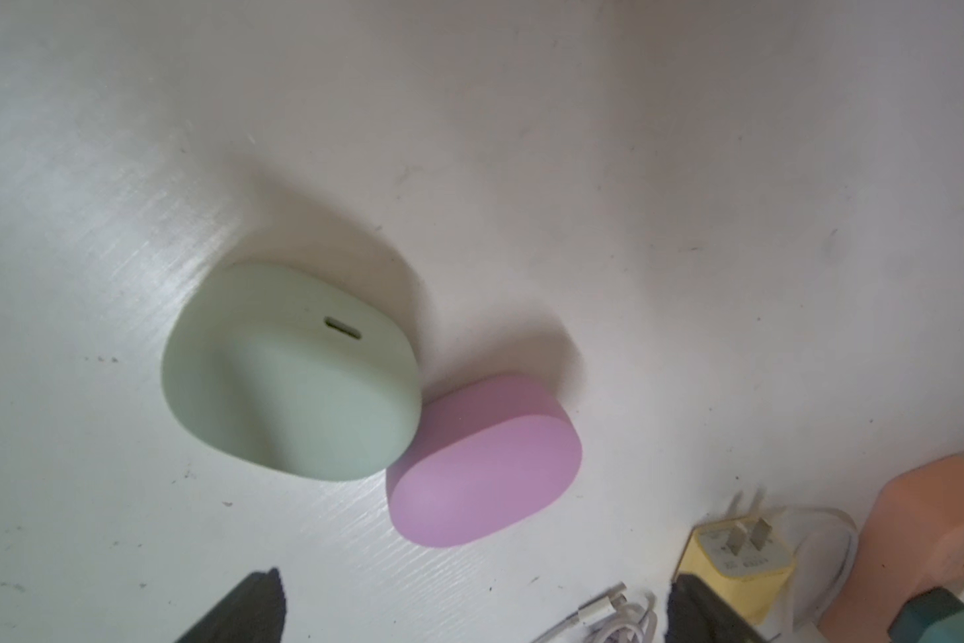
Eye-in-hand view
[request] Which side should I shove the yellow charger from, left or right, so it slides out of the frame across the more distant side edge?
[reply] right
[request] Scanning the photo from its left edge to its right, does the centre come after or before the yellow charger?
[reply] before
